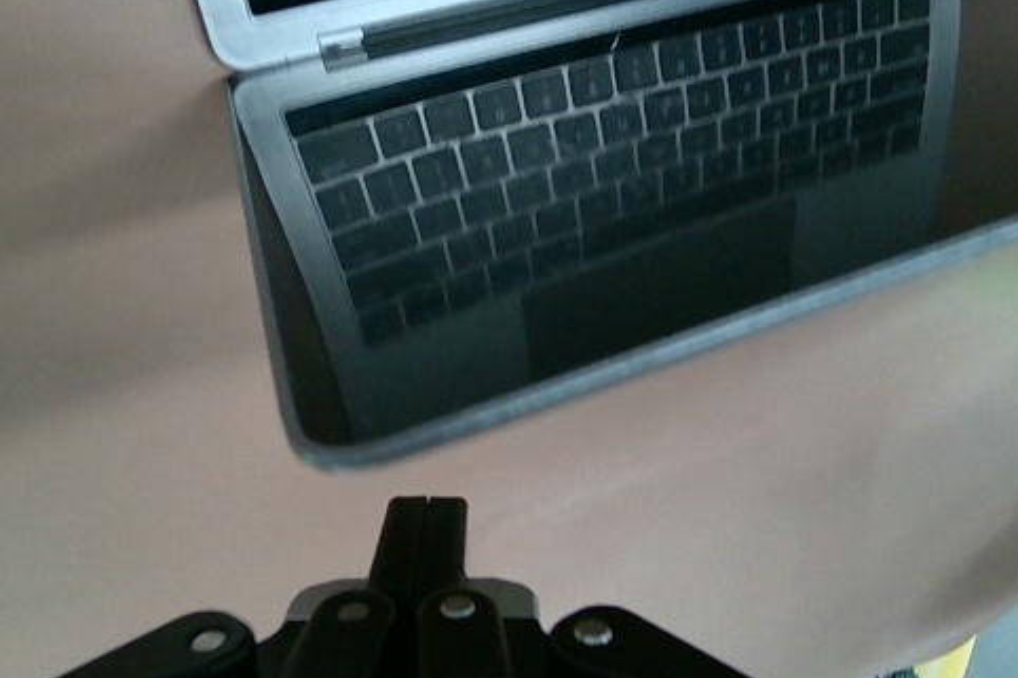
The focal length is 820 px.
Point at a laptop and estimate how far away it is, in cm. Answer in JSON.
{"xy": [583, 3], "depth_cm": 29.5}
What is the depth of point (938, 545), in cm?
59.5
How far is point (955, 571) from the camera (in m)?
0.62
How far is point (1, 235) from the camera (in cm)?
27.0
